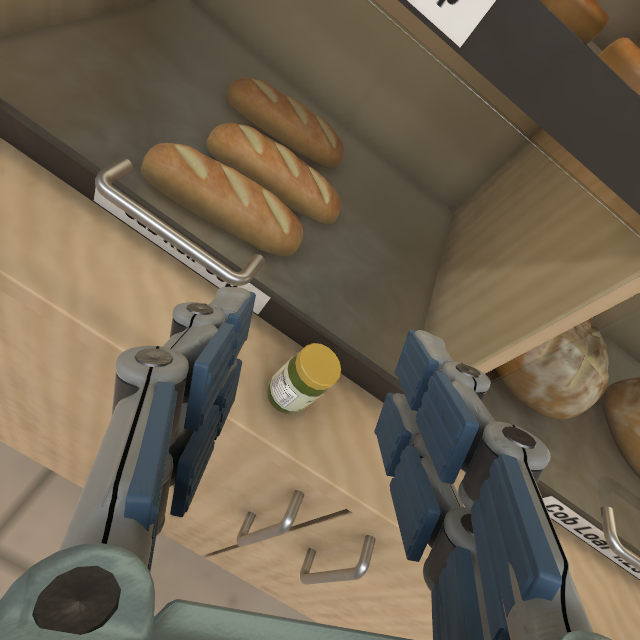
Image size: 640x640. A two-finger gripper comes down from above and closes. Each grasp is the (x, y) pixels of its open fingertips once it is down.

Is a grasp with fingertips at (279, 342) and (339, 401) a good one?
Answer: Yes

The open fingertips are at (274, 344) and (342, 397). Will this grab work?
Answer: Yes

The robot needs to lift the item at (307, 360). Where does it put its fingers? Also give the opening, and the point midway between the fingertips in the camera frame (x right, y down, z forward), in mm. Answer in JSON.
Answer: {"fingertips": [[282, 351], [327, 404]], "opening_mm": 64, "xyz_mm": [-14, 54, 389]}

